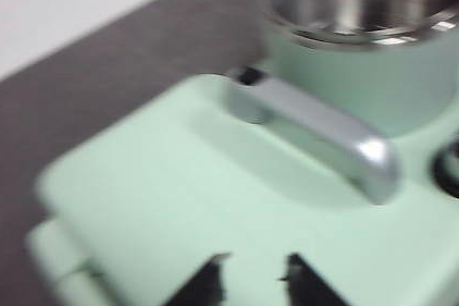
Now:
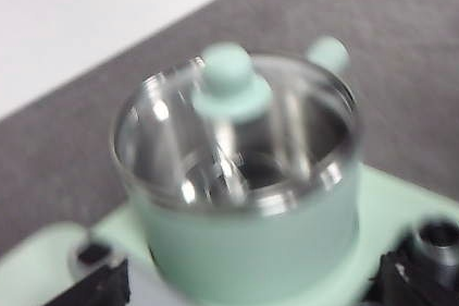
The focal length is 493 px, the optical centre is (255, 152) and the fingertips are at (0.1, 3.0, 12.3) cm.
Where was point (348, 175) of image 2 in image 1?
out of view
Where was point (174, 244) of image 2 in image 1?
[309, 76]
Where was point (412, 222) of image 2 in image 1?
out of view
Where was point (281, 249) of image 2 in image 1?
[397, 82]
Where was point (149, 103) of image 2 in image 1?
out of view
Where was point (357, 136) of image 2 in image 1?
out of view
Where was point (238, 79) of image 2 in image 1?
out of view
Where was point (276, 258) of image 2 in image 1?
[392, 90]
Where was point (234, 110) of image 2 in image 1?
out of view
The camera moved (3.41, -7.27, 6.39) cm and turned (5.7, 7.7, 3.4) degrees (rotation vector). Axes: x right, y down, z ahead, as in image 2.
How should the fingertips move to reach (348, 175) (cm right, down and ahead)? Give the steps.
Same point in image 1: out of view, so can't triangulate
Depth ~ 29.6 cm
Right of the camera = (x - centre x) * depth / focal length = (348 - 255) * 29.6 / 493 = 5.6 cm
Down from the camera = (y - centre y) * depth / focal length = (175 - 152) * 29.6 / 493 = 1.4 cm
From the fingertips = (right, down, depth) - fingertips = (5.6, 1.4, 29.6) - (0.1, 3.0, 12.3) = (5.5, -1.6, 17.3) cm
If I closed now, would that point be between the fingertips? no
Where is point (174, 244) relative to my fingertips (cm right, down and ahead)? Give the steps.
Same point in image 1: (309, 76)
Lens distortion: small
With the camera's turn undone = (309, 76) rotated by (-5.7, -7.7, -3.4) degrees = (239, 125)
Shift in y = 125 - 244 = -119 px
Pixels from centre = 125 - 152 = -27 px
Depth = (focal length * move down - pixels from centre * move ahead) / shift = (493 * (-7.27) - (-27) * 6.39) / (-119) = (-3584.11 - (-172.53)) / (-119) = -3411.58 / (-119) = 28.7 cm
Right of the camera = (x - centre x) * depth / focal length = (174 - 255) * 28.7 / 493 = -4.7 cm
Down from the camera = (y - centre y) * depth / focal length = (244 - 152) * 28.7 / 493 = 5.4 cm
From the fingertips = (right, down, depth) - fingertips = (-4.7, 5.4, 28.7) - (0.1, 3.0, 12.3) = (-4.8, 2.4, 16.4) cm
If I closed now, would that point be between the fingertips? no
